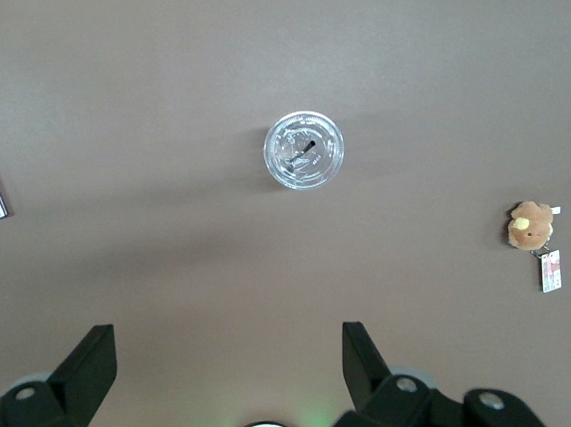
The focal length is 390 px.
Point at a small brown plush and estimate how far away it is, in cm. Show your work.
Position in the image: (529, 227)
Edge pixels: (530, 201), (530, 250)
Size in the image = 250 - 201 = 49 px
Real size ~ 7.9 cm
Depth = focal length * real size / size in the image = 390 * 7.9 / 49 = 62.9 cm
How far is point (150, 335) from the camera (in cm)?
67.1
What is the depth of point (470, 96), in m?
0.592
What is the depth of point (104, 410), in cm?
69.8
